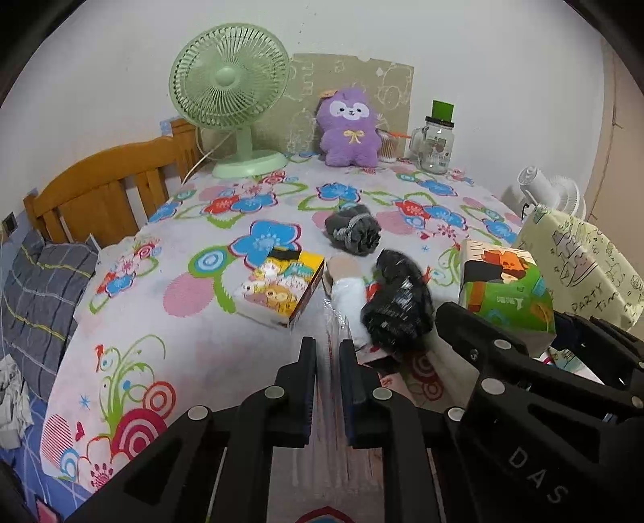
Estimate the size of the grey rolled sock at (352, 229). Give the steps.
Real size ≈ 6.0 cm
Opposite edges: (338, 210), (370, 254)
Size in the image = sqrt((370 - 338)^2 + (254 - 210)^2) = 54 px
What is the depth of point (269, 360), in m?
0.170
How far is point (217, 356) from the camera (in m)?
0.169
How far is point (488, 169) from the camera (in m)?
0.649
